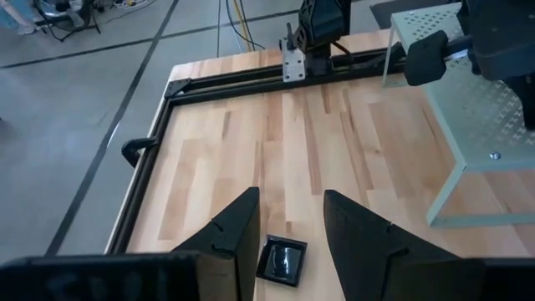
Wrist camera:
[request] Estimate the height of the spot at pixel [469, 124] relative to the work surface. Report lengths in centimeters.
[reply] About 15.0 centimetres
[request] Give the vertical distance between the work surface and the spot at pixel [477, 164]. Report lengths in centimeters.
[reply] About 15.0 centimetres
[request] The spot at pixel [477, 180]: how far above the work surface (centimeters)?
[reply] About 0.0 centimetres
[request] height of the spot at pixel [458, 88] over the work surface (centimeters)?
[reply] About 15.0 centimetres
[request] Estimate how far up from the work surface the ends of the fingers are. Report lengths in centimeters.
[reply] About 30.6 centimetres
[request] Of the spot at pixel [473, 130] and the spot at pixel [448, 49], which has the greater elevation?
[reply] The spot at pixel [448, 49]
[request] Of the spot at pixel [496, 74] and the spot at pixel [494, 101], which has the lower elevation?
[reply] The spot at pixel [494, 101]
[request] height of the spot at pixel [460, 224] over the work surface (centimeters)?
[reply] About 0.0 centimetres
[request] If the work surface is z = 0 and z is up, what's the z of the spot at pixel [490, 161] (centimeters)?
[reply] About 15.0 centimetres
